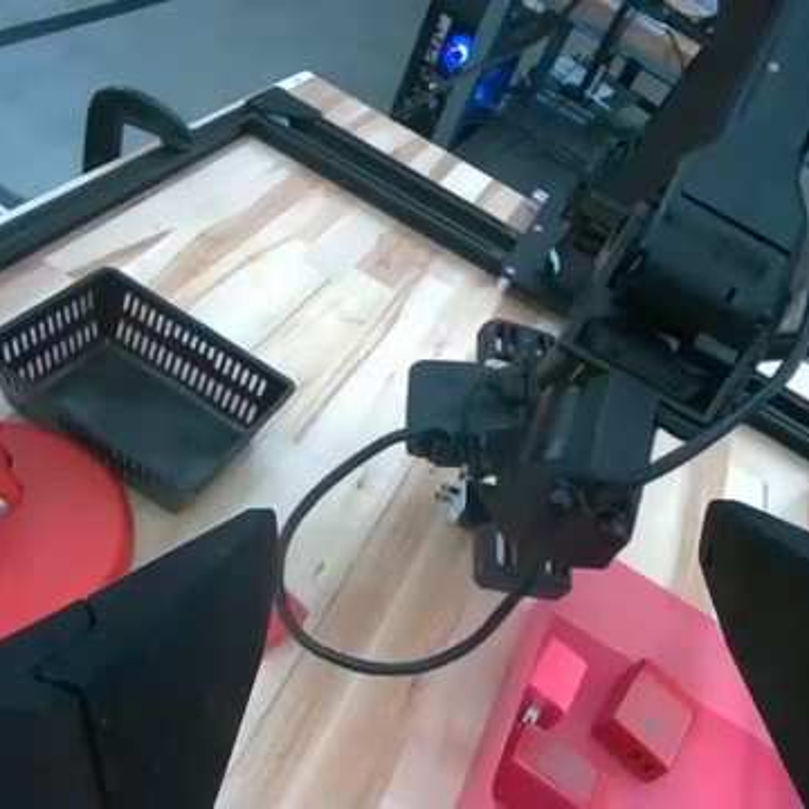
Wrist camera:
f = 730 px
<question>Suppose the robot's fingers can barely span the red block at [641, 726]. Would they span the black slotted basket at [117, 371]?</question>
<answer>no</answer>
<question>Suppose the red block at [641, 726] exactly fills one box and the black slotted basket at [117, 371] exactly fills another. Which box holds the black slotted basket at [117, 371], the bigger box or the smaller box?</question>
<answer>the bigger box</answer>
